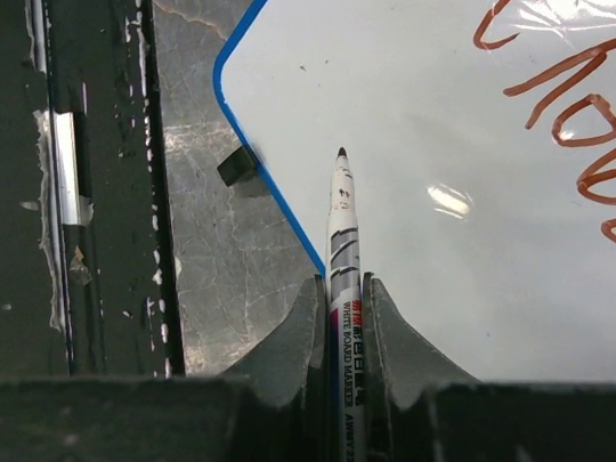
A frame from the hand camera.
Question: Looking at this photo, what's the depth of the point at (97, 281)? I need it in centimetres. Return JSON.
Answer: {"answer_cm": 31.3}

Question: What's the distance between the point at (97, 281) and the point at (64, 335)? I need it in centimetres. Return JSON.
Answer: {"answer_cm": 3.8}

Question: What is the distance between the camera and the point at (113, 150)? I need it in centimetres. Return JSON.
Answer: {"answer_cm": 31.5}

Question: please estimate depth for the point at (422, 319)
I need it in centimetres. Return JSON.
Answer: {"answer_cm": 22.4}

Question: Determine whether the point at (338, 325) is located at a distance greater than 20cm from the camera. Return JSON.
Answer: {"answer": false}

